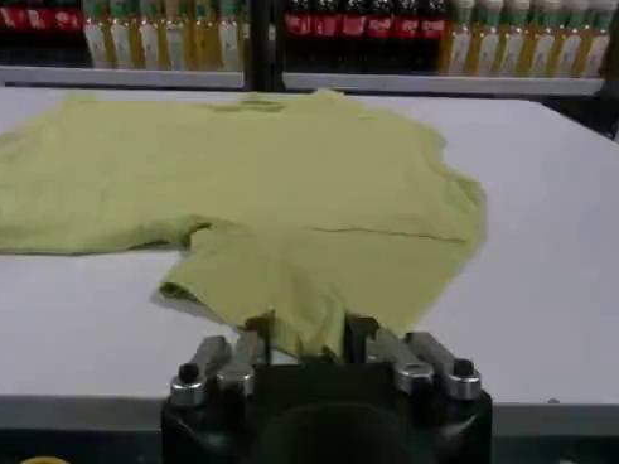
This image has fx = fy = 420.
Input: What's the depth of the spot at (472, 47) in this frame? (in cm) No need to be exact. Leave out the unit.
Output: 114
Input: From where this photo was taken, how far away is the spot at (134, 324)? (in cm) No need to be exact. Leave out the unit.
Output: 22
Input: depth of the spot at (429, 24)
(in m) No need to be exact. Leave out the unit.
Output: 1.11
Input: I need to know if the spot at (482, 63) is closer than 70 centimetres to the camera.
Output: Nope
